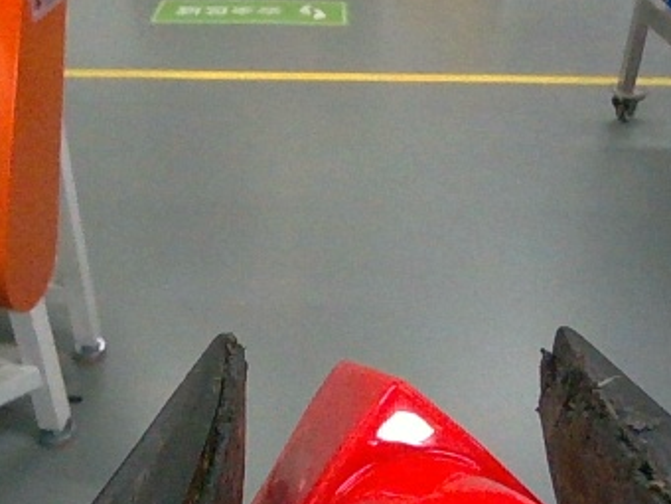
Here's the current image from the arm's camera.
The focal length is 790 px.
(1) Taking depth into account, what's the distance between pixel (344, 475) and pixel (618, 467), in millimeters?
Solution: The distance from pixel (344, 475) to pixel (618, 467) is 28 mm.
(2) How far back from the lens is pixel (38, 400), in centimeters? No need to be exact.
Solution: The depth of pixel (38, 400) is 130 cm.
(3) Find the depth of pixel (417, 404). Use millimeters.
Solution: The distance from the camera to pixel (417, 404) is 80 mm.
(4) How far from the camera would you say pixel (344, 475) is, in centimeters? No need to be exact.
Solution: From where the picture was taken, pixel (344, 475) is about 8 cm away.
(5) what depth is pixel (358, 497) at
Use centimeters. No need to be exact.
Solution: Relative to the camera, pixel (358, 497) sits at a depth of 7 cm.
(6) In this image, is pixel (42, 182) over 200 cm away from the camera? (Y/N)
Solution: N
